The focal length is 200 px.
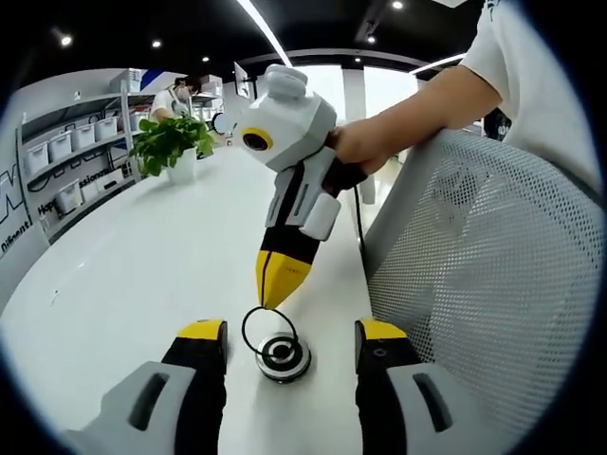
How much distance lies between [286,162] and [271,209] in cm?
4.8

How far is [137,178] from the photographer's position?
1844mm

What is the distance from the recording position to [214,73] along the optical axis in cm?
374.2

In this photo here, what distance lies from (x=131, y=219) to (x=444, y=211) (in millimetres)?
692

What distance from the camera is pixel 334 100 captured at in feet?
15.446

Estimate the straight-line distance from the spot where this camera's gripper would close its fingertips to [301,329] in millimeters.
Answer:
65

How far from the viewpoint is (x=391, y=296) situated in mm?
205

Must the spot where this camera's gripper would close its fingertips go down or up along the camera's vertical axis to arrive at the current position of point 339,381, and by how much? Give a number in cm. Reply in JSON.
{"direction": "down", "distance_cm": 6.0}

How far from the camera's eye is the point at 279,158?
0.170 m

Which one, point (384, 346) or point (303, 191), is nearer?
point (384, 346)

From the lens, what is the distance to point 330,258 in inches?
10.19

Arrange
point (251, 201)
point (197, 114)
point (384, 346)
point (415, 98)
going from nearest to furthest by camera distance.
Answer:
point (384, 346) < point (415, 98) < point (251, 201) < point (197, 114)

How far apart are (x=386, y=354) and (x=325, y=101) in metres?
0.182

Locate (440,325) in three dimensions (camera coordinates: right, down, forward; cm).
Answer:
(12.1, 8.1, 12.7)

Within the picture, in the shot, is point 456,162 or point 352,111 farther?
point 352,111

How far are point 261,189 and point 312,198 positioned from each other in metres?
0.398

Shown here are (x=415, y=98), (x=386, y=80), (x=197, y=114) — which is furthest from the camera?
(x=386, y=80)

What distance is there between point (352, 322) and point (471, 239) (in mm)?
136

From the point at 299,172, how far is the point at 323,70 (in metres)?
6.114

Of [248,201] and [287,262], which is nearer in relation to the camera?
[287,262]

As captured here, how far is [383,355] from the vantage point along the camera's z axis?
7.0cm

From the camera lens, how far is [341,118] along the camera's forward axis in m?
4.955

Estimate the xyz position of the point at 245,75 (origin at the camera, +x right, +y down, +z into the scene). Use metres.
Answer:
(-0.593, -1.708, 1.653)

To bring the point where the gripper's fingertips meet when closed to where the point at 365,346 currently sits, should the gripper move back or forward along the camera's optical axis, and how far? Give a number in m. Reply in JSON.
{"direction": "back", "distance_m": 0.036}

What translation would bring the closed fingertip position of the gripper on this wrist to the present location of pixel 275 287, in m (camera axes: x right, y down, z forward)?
(-0.021, -0.017, 0.029)

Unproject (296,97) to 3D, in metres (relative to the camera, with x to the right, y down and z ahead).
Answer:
(-0.002, -0.104, 0.131)

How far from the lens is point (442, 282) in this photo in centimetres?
14.6
